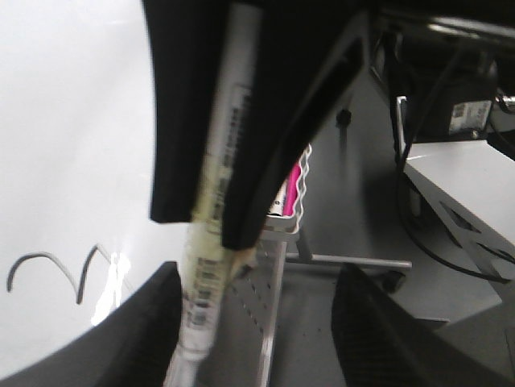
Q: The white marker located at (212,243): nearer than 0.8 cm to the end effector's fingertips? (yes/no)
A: no
